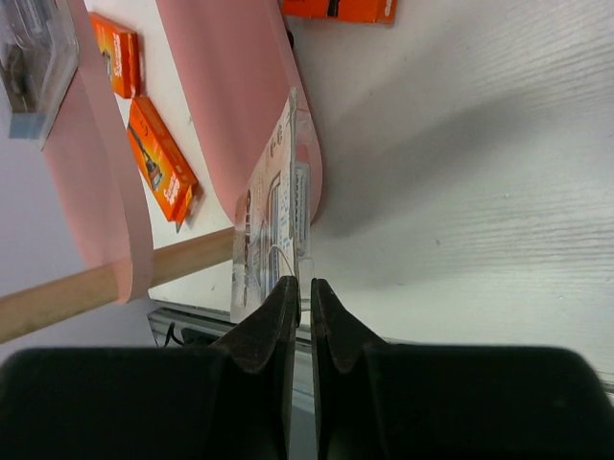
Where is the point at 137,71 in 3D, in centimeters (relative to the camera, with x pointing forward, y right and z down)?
(57.5, -25.7, -24.2)

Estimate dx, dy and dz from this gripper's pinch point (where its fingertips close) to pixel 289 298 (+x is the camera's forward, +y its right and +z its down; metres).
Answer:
(-0.034, -0.002, 0.003)

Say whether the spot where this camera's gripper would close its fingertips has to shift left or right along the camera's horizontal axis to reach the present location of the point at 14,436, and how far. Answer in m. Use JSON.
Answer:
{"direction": "left", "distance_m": 0.020}

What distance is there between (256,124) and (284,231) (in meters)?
0.243

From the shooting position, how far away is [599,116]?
20.6cm

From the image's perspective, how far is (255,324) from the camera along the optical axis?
0.301 feet

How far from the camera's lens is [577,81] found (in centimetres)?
20.8

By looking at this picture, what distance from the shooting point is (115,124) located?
0.743 ft

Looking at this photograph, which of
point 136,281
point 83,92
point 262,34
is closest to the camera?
point 83,92

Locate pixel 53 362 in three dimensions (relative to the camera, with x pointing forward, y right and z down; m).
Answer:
(0.033, -0.022, 0.012)

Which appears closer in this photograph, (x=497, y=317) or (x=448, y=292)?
(x=497, y=317)

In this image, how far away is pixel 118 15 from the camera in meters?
0.587

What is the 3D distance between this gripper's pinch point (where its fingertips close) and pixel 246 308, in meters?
0.090

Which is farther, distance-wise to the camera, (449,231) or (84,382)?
(449,231)

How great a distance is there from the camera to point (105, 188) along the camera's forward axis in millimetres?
242

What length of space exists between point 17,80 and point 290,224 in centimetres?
27.8

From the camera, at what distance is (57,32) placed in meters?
0.219

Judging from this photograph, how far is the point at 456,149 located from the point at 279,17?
0.629 ft

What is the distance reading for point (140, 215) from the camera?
0.235 metres

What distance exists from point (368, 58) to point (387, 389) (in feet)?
1.005

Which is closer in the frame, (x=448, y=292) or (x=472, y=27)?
(x=472, y=27)

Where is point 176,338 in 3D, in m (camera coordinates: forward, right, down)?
(0.752, -0.258, 0.220)

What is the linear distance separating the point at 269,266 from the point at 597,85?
0.661 ft

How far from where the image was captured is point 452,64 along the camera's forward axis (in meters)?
0.253

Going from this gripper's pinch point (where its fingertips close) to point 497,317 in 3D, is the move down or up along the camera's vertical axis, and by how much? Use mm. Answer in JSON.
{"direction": "down", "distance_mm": 48}

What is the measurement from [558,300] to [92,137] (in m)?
0.318

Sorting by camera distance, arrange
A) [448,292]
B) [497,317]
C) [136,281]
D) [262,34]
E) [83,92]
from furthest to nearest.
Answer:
[262,34] > [448,292] > [497,317] > [136,281] > [83,92]
